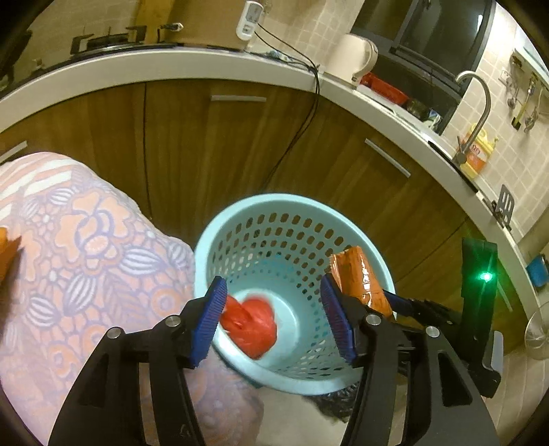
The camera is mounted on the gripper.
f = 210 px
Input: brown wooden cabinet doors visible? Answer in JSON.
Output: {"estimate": true}
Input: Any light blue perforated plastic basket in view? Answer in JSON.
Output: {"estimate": true}
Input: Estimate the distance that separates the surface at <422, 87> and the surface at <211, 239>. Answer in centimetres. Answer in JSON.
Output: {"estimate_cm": 112.2}
